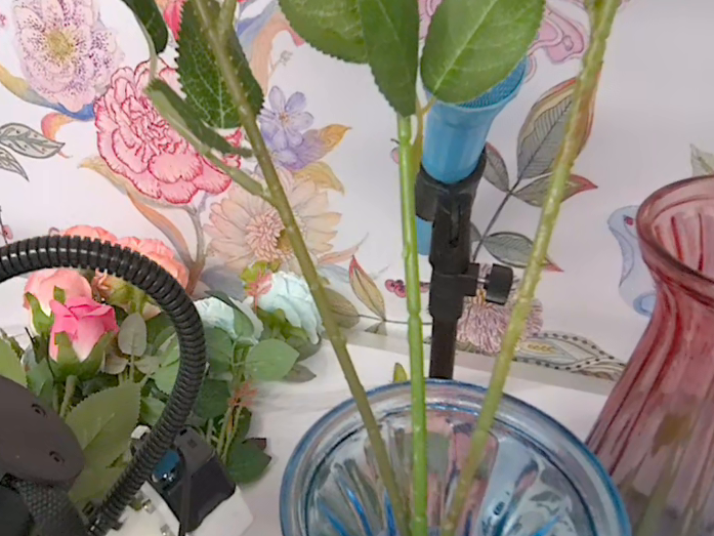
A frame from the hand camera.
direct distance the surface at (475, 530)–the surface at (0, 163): 63 cm.
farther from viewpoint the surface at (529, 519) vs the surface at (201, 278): The surface at (201, 278).
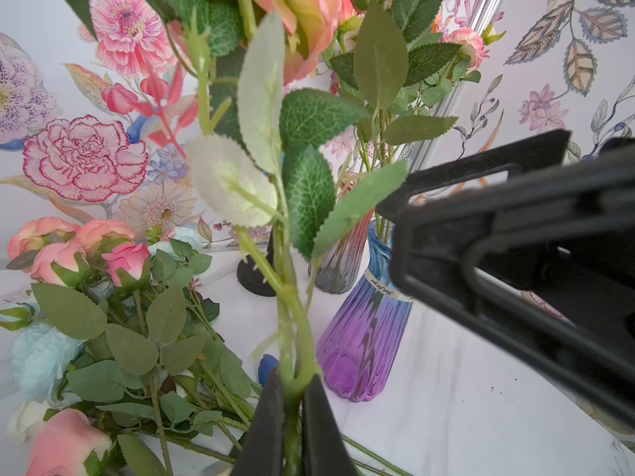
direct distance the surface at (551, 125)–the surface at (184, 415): 78 cm.
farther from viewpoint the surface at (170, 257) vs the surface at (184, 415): The surface at (170, 257).
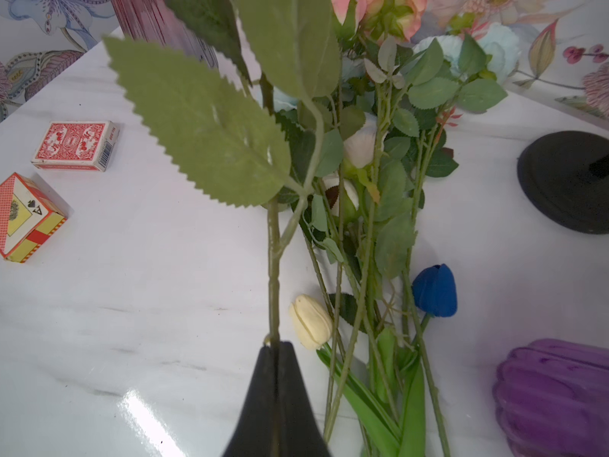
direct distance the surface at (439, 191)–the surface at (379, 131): 10 cm.
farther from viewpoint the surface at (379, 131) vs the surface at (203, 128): The surface at (379, 131).
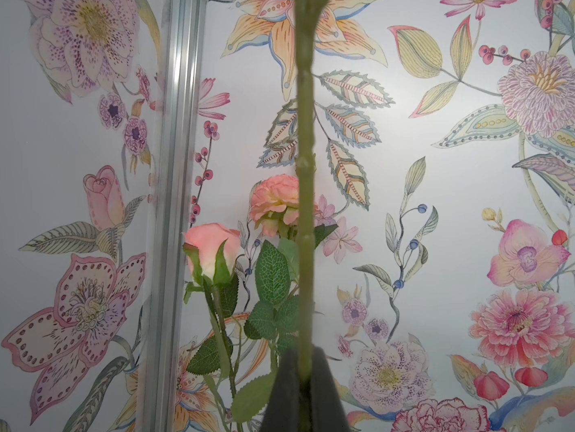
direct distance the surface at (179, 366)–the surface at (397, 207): 43 cm.
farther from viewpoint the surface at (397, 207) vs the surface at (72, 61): The surface at (397, 207).
